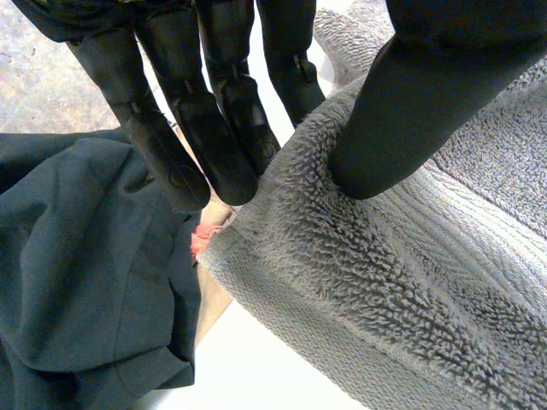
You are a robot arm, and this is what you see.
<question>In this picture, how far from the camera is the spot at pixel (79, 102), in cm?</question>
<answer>Depth: 51.6 cm.</answer>
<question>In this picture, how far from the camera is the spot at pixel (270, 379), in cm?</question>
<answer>Depth: 20.8 cm.</answer>
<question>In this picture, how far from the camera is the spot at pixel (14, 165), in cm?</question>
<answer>Depth: 21.1 cm.</answer>
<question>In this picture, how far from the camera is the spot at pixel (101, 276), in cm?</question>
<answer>Depth: 20.6 cm.</answer>
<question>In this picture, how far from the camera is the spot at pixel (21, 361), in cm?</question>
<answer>Depth: 19.2 cm.</answer>
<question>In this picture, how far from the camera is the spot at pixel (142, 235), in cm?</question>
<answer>Depth: 22.6 cm.</answer>
